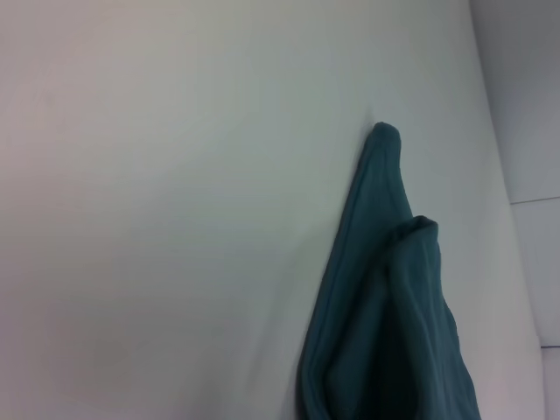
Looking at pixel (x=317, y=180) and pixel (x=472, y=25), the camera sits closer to pixel (x=317, y=180).
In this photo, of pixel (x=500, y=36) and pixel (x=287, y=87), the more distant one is pixel (x=500, y=36).
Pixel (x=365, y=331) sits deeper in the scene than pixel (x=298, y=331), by 33 millimeters.
